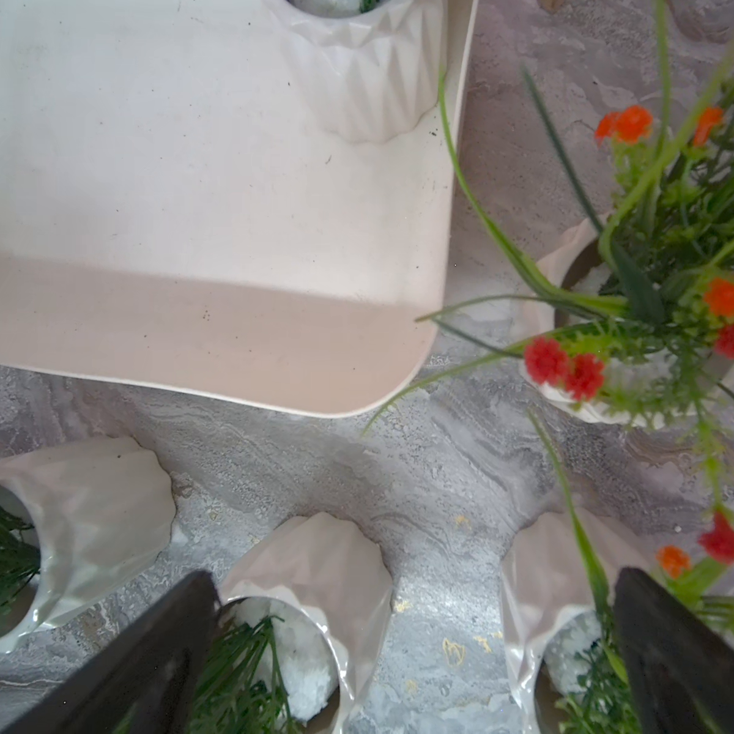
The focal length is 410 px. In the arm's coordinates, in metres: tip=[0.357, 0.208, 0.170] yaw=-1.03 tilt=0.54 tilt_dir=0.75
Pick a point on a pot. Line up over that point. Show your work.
Pot: at (366, 62)
Where the gripper would land: (443, 465)
Gap right in the image ≈ -0.032 m
Gap up in the image ≈ 0.184 m
Image right, in the arm's axes = (cos(yaw), sin(yaw)) = (cos(-1.03), sin(-1.03)) = (0.515, -0.857)
Image up, in the arm's axes = (-sin(yaw), cos(yaw)) = (0.857, 0.515)
Move = gap right × image right + gap up × image up = -0.032 × (0.515, -0.857) + 0.184 × (0.857, 0.515) = (0.141, 0.122) m
New position = tip + move = (0.357, 0.208) + (0.141, 0.122) = (0.498, 0.330) m
Distance to move = √(0.141² + 0.122²) = 0.186 m
Lined up already (within 0.02 m)? 0.186 ≥ 0.02, so no
